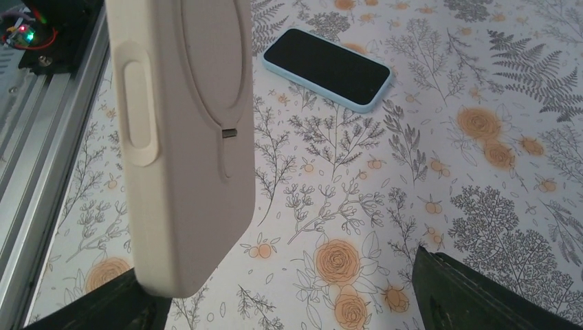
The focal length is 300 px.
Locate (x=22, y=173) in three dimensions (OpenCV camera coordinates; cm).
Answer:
(-28.6, 0.6, 30.9)

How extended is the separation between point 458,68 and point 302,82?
19.5 centimetres

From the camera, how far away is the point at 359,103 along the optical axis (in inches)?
12.83

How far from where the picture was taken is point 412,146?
0.31m

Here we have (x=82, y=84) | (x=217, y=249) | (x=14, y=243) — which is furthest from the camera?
(x=82, y=84)

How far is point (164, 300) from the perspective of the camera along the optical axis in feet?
0.30

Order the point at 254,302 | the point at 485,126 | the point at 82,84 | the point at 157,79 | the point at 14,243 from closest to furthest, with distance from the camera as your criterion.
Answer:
the point at 157,79
the point at 254,302
the point at 14,243
the point at 485,126
the point at 82,84

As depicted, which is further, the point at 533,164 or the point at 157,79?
the point at 533,164

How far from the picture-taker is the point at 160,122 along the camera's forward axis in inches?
2.54

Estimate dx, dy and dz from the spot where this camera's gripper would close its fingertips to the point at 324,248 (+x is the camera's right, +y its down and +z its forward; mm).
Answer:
(26, 39, 171)

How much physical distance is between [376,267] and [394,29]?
1.033ft

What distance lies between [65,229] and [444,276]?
33.1 centimetres

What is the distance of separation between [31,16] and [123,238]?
371 mm

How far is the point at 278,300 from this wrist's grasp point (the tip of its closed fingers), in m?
0.17

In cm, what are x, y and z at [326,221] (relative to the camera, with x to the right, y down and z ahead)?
(3.1, 5.1, 27.8)

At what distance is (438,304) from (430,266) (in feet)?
0.04

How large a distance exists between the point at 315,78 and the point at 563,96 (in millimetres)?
286

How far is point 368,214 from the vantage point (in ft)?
0.92

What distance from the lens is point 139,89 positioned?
0.207 feet

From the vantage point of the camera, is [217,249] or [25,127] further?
[25,127]

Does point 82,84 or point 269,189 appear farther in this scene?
point 82,84

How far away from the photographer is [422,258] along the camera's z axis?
9.3cm

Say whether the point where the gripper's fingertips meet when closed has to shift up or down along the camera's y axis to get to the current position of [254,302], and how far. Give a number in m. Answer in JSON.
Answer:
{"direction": "down", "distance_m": 0.080}

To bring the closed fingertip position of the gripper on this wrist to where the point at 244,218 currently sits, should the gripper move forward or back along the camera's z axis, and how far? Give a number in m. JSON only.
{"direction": "forward", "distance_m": 0.023}

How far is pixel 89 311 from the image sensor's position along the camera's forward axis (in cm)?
6.1

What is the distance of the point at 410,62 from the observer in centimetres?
36.9

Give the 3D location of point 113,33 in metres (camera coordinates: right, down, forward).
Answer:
(-0.038, -0.028, 0.061)
